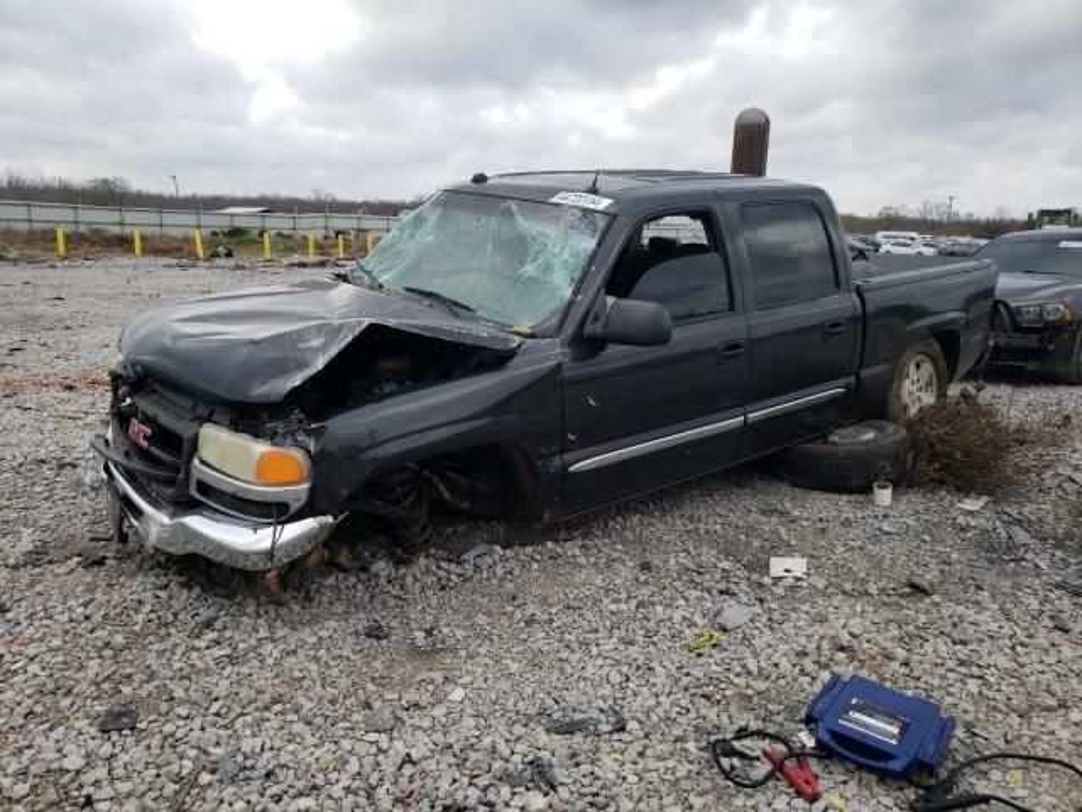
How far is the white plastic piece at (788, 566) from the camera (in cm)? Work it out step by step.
Edge pixels: (768, 566), (808, 567)
Physical size: about 19.2 cm
Apparent size = sqrt((808 - 768)^2 + (567 - 566)^2) = 40 px
Focal length: about 800 px
Depth = focal length * physical size / apparent size = 800 * 19.2 / 40 = 384.0 cm
